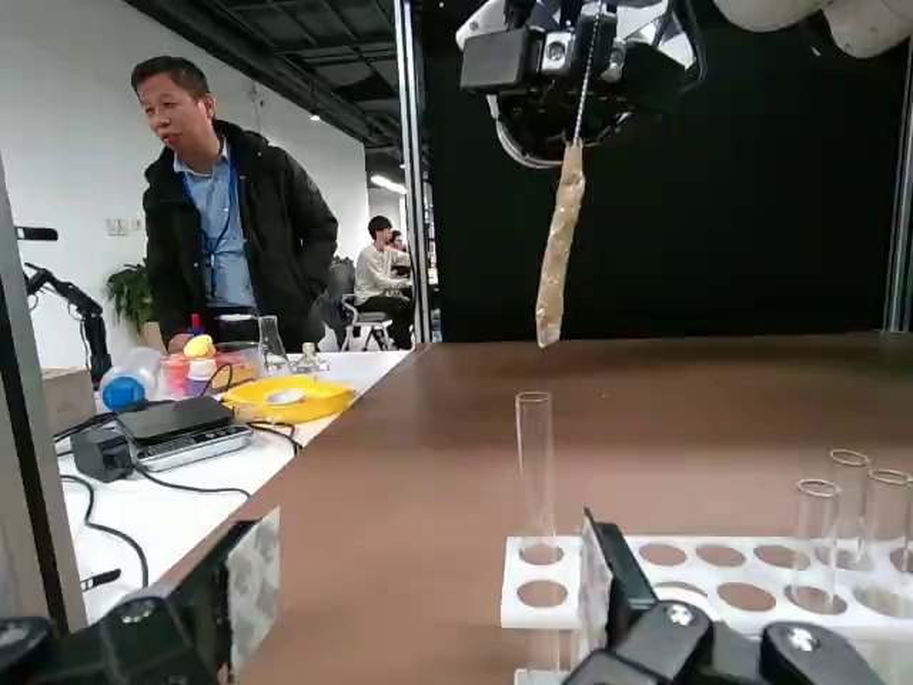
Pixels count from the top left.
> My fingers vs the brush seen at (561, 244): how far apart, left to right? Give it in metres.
Just about 0.065 metres to the right.
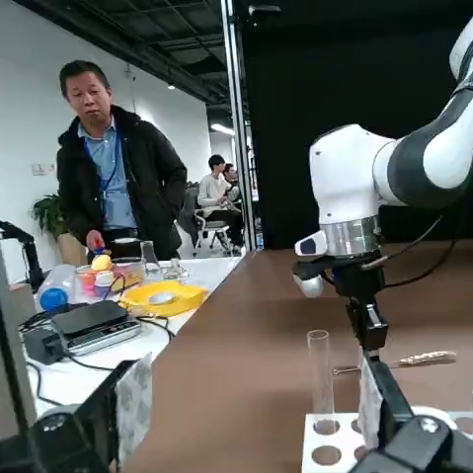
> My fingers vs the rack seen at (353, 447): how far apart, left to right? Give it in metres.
Just about 0.066 metres to the right.
